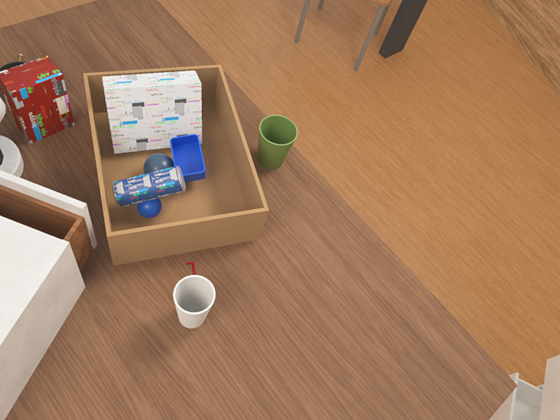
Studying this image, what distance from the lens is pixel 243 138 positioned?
1029mm

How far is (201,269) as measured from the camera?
986mm

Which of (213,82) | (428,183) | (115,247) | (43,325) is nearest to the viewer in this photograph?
(43,325)

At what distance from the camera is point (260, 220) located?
97.3 centimetres

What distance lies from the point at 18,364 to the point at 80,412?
134mm

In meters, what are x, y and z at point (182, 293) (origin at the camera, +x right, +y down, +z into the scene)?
(-0.177, 0.152, 0.887)

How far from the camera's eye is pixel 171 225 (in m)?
0.89

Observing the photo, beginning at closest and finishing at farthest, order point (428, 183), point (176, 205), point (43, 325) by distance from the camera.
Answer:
point (43, 325) → point (176, 205) → point (428, 183)

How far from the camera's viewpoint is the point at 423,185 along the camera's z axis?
8.074ft

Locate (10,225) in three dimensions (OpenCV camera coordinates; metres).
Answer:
(-0.424, 0.024, 0.768)

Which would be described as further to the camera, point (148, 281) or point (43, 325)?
point (148, 281)

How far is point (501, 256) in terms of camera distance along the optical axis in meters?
2.32

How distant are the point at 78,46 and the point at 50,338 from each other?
75.3cm

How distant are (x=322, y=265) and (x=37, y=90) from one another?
2.220 feet

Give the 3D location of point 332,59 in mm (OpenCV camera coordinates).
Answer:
(302, -868, 2827)

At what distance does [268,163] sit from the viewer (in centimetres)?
112.2

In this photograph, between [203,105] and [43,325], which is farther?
[203,105]

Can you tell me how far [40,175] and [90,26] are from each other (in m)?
0.48

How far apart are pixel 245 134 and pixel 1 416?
749mm

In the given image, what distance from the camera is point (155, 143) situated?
1.08m

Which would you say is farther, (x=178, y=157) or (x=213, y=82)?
(x=213, y=82)

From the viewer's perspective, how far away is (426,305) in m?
1.04

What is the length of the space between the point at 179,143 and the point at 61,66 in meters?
0.40
